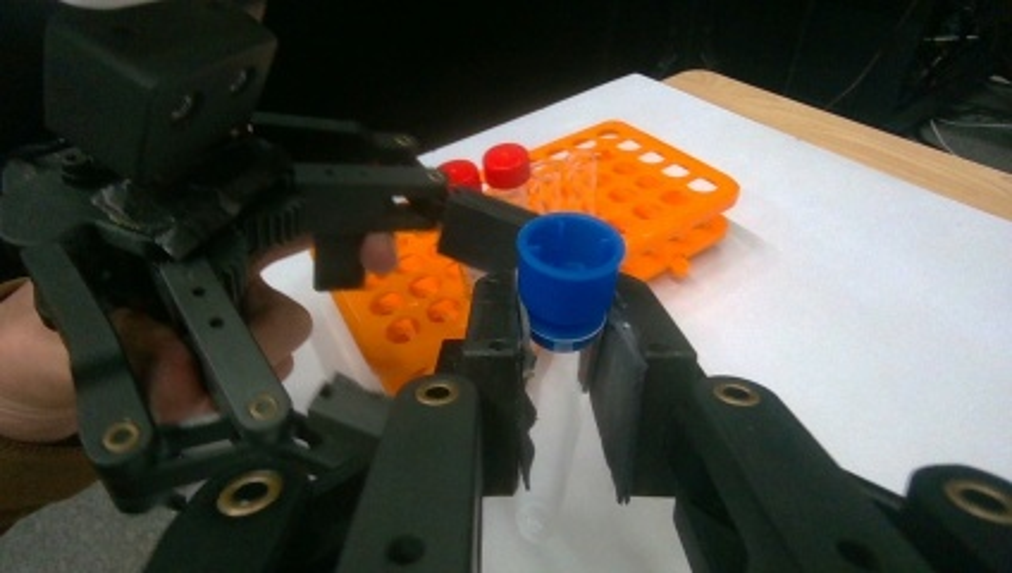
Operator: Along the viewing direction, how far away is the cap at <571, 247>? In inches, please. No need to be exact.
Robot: ~3 inches.
